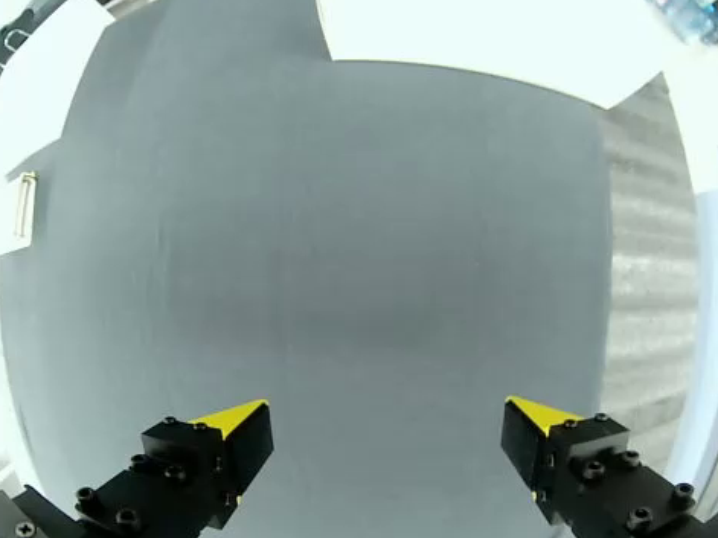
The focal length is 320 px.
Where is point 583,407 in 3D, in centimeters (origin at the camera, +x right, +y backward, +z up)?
(26.8, -29.5, -16.6)

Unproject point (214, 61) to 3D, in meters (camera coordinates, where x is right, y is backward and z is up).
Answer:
(-0.210, -0.356, 0.293)

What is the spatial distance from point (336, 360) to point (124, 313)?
298 mm

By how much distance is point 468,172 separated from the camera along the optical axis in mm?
320

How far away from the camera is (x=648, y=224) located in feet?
0.973

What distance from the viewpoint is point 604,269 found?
0.301 meters

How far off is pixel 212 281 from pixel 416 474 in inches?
12.53

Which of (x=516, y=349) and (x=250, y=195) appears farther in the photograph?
(x=250, y=195)

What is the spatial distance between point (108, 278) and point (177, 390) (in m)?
0.187

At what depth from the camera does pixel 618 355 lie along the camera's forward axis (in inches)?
11.57

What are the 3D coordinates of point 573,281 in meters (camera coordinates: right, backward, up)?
(0.240, -0.305, -0.011)

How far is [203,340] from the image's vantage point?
1.104ft

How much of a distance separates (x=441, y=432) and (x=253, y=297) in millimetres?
249

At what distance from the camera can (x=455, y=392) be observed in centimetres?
31.1

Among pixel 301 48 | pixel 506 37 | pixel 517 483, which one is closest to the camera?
pixel 506 37

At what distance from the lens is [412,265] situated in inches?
12.63

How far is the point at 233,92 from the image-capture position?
34.9 centimetres

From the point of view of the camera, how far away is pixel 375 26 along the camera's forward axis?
0.280 meters

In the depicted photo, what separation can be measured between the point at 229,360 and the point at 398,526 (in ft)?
0.955

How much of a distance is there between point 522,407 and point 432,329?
0.218m

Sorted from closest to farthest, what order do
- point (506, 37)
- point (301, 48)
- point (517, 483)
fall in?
point (506, 37), point (517, 483), point (301, 48)
